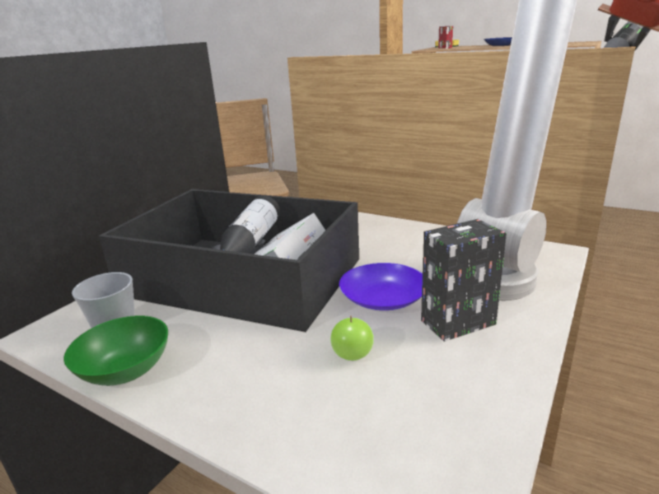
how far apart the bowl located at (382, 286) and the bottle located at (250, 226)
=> It comes to 25.4 cm.
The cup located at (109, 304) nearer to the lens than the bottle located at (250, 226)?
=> yes
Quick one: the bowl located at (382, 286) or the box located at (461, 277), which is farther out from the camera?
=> My answer is the bowl.
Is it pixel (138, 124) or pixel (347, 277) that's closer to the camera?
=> Should be pixel (347, 277).
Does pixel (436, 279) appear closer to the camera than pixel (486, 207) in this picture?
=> yes
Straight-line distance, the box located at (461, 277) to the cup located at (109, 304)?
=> Somewhere around 50.9 cm.
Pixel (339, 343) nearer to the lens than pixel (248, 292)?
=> yes
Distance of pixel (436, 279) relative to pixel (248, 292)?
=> Roughly 28.6 cm.
